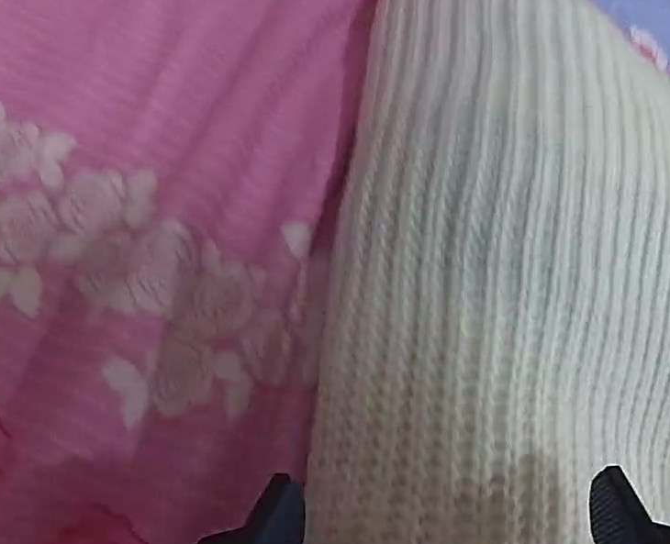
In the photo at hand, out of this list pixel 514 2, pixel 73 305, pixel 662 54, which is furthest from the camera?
pixel 662 54

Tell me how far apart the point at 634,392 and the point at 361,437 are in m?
0.09

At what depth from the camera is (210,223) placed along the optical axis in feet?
0.62

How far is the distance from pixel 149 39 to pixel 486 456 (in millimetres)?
201

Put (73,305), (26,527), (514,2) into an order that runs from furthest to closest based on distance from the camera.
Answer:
(514,2) → (73,305) → (26,527)

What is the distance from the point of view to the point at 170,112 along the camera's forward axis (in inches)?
7.95

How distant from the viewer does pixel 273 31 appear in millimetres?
232

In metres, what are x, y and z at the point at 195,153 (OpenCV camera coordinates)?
(-0.051, -0.043, 0.198)

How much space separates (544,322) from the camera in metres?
0.15

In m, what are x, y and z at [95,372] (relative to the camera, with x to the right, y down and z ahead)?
(-0.073, 0.028, 0.159)

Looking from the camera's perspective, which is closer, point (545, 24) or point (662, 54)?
point (545, 24)

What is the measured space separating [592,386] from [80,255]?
165 millimetres

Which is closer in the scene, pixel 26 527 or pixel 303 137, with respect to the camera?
pixel 26 527

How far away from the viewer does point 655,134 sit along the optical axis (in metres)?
0.19

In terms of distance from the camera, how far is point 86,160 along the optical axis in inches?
7.30

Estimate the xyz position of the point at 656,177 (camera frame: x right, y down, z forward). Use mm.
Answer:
(111, -36, 174)

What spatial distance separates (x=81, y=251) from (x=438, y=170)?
116mm

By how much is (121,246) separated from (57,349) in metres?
0.04

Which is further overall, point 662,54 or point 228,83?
point 662,54

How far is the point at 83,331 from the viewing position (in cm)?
16.3

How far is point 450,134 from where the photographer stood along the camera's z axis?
0.550ft

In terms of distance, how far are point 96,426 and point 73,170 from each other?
0.09 m

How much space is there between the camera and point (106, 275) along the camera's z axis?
172 millimetres
